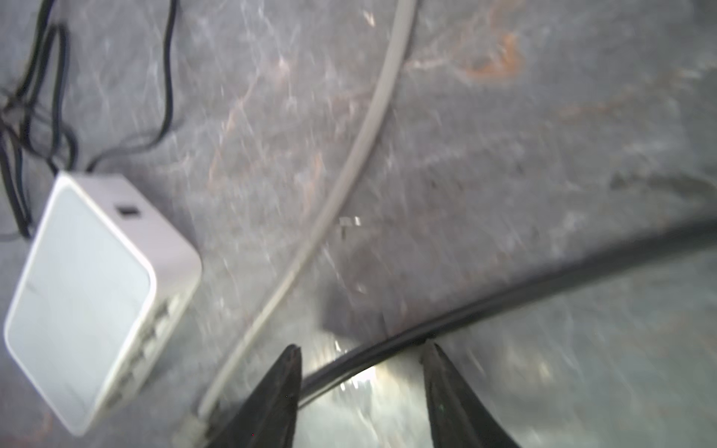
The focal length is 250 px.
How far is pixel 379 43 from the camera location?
0.093m

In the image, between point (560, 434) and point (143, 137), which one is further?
point (143, 137)

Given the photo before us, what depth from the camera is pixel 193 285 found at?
12.1 centimetres

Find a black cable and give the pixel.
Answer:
(504, 295)

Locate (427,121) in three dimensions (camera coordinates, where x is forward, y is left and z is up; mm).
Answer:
(91, -23, 32)

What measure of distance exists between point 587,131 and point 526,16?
4.0 centimetres

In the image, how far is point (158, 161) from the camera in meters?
0.124

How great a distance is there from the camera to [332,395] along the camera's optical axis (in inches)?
4.30

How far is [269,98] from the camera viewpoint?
10.6 centimetres

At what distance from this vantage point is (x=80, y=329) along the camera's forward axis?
0.378ft

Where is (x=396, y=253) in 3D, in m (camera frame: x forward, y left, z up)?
(0.097, -0.013, -0.014)

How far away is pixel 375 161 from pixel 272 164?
45 millimetres

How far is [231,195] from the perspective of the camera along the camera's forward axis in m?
0.115

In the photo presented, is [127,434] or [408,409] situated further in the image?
[127,434]

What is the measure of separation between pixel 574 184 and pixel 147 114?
18.3 centimetres

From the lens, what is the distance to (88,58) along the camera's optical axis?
0.131 metres

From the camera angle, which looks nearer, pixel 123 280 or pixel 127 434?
pixel 123 280

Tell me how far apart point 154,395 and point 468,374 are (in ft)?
0.537
